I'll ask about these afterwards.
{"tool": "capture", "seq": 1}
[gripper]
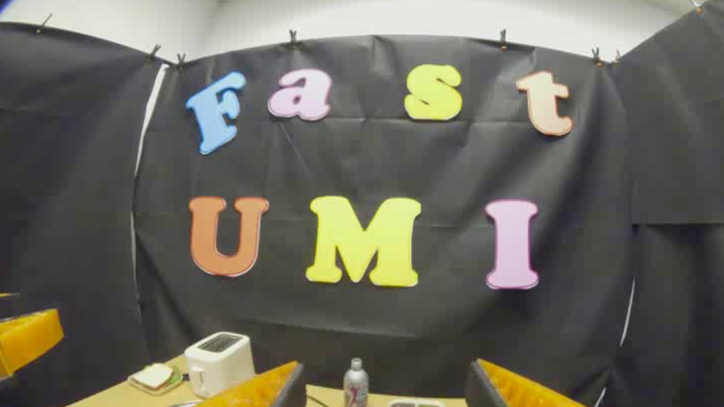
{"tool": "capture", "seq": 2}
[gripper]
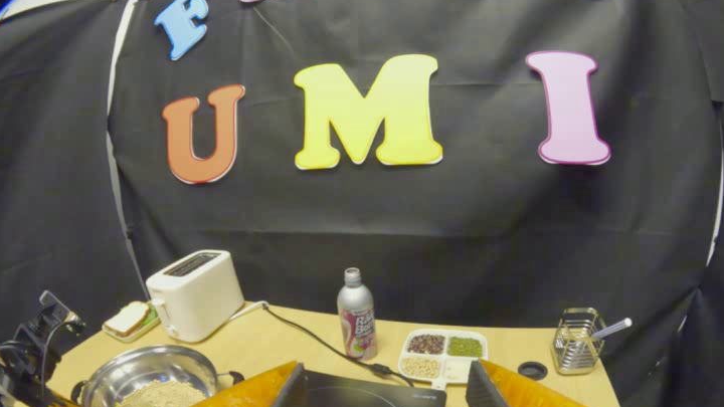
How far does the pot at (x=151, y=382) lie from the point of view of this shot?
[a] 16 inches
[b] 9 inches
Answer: [a] 16 inches
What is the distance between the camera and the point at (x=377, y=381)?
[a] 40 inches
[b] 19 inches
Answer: [b] 19 inches
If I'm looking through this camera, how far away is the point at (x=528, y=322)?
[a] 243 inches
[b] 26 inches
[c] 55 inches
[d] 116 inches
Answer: [b] 26 inches
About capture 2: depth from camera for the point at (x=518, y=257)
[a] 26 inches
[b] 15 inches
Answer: [a] 26 inches
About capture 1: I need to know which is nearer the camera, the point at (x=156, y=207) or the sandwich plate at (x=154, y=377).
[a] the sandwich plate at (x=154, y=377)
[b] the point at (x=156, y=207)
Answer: [a] the sandwich plate at (x=154, y=377)
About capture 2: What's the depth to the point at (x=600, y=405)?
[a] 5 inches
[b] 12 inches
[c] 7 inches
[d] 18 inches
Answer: [b] 12 inches
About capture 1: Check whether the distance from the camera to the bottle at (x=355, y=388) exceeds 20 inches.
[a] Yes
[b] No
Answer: [a] Yes
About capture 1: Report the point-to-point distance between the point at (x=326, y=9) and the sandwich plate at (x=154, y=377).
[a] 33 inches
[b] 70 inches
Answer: [b] 70 inches
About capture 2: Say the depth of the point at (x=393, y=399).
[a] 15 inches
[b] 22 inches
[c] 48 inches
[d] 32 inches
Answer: [a] 15 inches
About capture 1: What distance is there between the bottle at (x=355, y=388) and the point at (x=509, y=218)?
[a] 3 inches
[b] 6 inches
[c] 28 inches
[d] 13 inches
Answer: [c] 28 inches
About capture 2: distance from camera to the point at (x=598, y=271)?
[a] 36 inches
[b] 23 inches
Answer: [b] 23 inches
